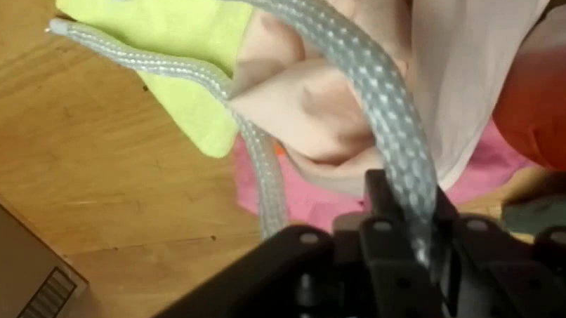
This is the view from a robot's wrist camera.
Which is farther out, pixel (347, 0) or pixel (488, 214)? pixel (488, 214)
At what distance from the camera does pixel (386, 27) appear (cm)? 20.2 cm
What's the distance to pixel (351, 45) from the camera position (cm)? 15.2 cm
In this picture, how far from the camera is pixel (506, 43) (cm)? 22.3 cm
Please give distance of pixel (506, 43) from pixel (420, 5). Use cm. 5.7 cm
